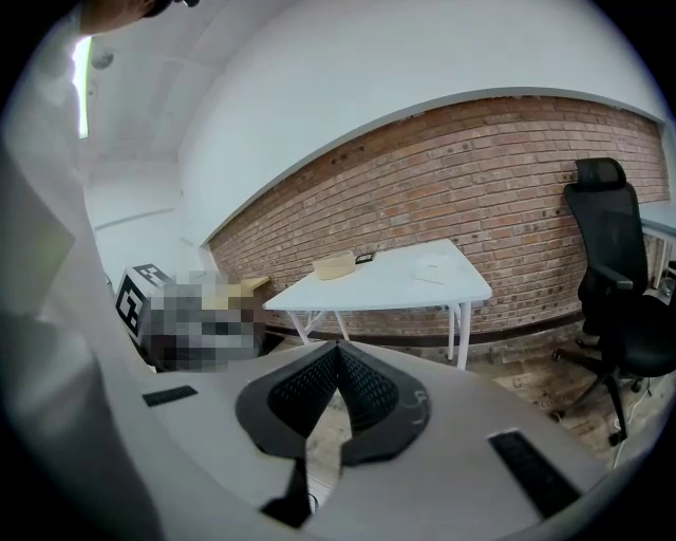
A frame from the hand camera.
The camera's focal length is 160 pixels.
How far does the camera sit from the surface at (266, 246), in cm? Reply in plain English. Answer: The z-distance from the camera to the surface at (266, 246) is 139.2 cm.
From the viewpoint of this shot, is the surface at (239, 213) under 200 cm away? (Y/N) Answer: Y
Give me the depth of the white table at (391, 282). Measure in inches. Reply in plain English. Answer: The depth of the white table at (391, 282) is 19.2 in.
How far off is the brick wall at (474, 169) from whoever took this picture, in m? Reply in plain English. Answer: The brick wall at (474, 169) sits 0.567 m from the camera.
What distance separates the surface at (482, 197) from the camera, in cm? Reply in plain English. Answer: The surface at (482, 197) is at a depth of 59.6 cm.
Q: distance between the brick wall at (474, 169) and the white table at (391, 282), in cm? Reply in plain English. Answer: Measured in 3D, the distance from the brick wall at (474, 169) to the white table at (391, 282) is 73.4 cm.
